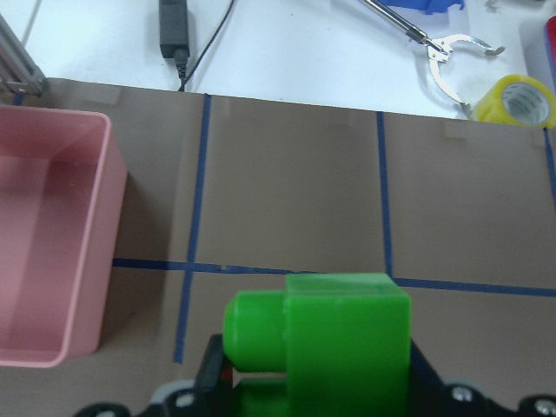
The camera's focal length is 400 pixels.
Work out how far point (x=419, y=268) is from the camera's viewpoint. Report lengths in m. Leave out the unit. 0.492
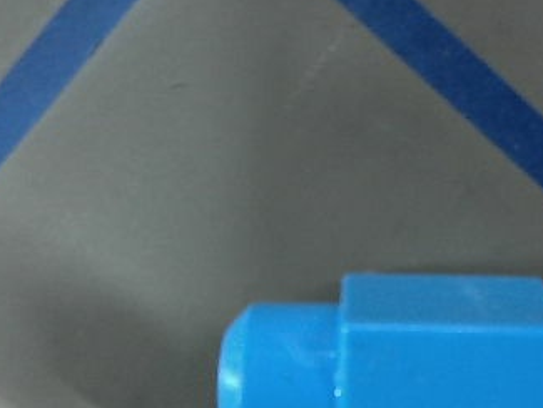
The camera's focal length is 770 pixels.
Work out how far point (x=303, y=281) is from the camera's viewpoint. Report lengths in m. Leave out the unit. 0.153
